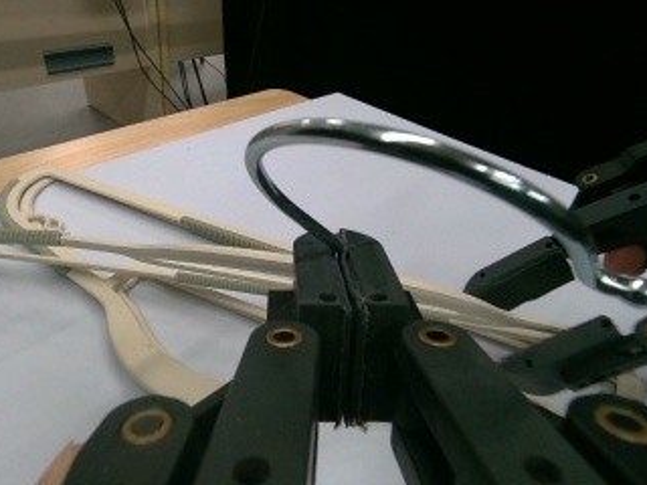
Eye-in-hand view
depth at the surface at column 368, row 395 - 8.2 centimetres
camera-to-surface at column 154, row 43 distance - 137.0 centimetres
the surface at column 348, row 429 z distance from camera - 20.1 centimetres
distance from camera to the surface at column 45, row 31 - 111.9 centimetres
